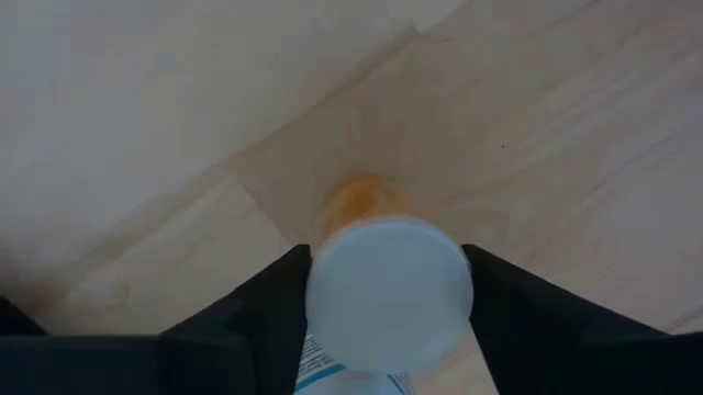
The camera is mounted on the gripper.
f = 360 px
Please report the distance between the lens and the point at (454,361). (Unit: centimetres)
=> It's roughly 17.5cm from the lens.
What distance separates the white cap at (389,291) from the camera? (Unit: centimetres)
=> Its depth is about 8.7cm.
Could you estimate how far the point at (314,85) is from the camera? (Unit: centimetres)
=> The depth is 13.2cm.
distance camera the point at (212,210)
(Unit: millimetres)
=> I'd say 144mm.
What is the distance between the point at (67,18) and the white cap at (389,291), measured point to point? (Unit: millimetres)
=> Roughly 140mm in a straight line.
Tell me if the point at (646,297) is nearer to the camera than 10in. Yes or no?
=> Yes
